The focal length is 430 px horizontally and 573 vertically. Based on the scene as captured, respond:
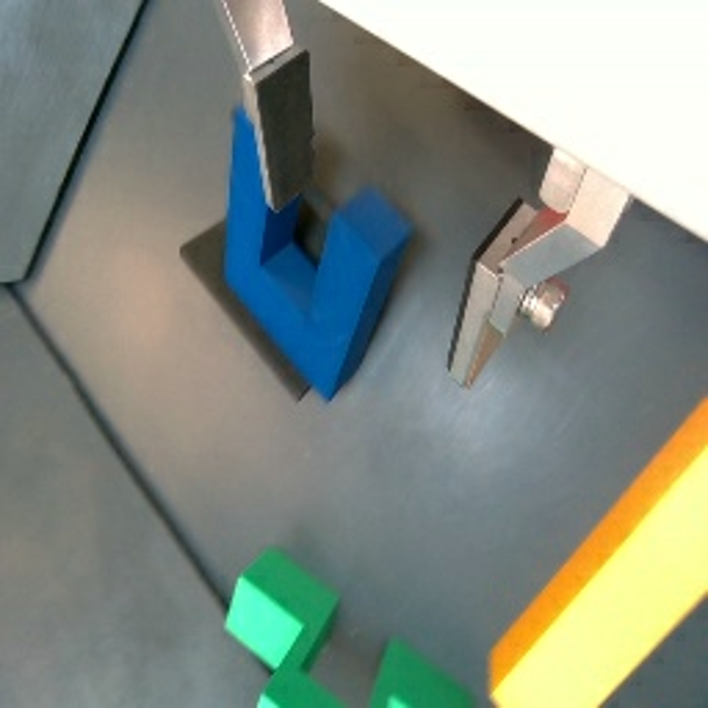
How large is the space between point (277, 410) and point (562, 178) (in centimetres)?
25.3

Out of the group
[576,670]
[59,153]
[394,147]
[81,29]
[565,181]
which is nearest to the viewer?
[565,181]

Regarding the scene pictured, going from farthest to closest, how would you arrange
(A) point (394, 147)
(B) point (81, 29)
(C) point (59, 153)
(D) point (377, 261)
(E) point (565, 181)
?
(C) point (59, 153) > (B) point (81, 29) > (A) point (394, 147) > (D) point (377, 261) > (E) point (565, 181)

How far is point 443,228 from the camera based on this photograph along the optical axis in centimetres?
28.2

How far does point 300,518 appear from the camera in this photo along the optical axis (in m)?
0.318

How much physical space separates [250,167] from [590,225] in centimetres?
18.3

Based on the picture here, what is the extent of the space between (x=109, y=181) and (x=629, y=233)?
1.278 feet

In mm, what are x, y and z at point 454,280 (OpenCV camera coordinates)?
(71, -36, 281)

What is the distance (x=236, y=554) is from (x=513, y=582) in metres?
0.202

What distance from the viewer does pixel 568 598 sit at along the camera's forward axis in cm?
23.7

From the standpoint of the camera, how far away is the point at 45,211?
0.375m

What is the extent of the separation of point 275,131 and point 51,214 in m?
0.340

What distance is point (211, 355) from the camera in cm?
33.8

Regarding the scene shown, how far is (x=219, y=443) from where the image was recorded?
13.28 inches

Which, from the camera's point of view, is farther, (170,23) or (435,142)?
(170,23)

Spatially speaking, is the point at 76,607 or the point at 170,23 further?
the point at 170,23

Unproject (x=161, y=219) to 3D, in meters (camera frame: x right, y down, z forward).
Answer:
(-0.150, -0.082, 0.350)

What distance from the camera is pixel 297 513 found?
0.318 metres

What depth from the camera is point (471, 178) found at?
276mm

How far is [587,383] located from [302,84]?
212mm

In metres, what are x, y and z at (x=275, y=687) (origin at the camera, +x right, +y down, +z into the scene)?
(-0.037, 0.131, 0.223)

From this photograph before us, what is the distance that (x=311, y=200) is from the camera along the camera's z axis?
25.8 cm

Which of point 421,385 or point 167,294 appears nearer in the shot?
point 421,385
